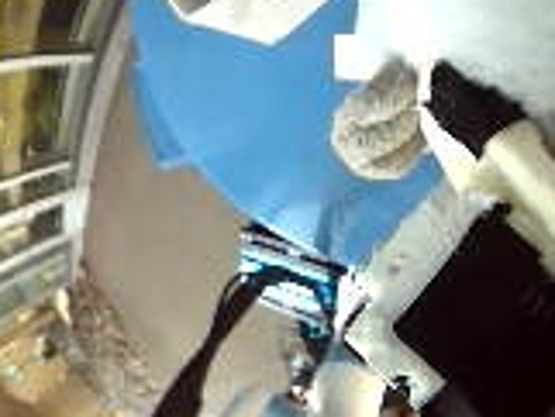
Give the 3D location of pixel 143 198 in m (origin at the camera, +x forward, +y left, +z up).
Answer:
(1.964, 1.070, 0.089)

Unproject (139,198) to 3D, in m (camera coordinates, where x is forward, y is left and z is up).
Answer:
(1.992, 1.118, 0.091)

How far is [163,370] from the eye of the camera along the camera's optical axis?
10.798 feet

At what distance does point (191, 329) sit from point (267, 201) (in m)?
2.34

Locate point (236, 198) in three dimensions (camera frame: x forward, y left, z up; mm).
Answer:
(456, 72, 18)

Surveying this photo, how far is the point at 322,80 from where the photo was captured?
0.32 metres

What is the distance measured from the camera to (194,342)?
2.38 m

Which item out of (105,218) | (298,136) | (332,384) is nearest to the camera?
(332,384)

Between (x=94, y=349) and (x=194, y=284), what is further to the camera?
(x=94, y=349)

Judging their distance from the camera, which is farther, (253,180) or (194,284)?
(194,284)

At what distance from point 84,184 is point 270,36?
9.247 feet

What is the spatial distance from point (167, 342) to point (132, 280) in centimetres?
86.0

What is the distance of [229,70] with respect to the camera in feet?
1.24

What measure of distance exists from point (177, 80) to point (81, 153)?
2210 mm

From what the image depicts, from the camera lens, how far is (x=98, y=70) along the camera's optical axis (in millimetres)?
1493

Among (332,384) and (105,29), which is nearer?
(332,384)

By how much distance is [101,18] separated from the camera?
1.25 meters

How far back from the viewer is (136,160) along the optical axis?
1.86m

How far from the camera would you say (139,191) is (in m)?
1.96

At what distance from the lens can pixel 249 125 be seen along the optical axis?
1.294ft

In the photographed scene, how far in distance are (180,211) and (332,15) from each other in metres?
1.68

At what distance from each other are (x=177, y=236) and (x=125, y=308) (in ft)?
6.94

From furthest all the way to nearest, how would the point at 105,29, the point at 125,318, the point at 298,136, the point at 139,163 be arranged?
the point at 125,318
the point at 139,163
the point at 105,29
the point at 298,136
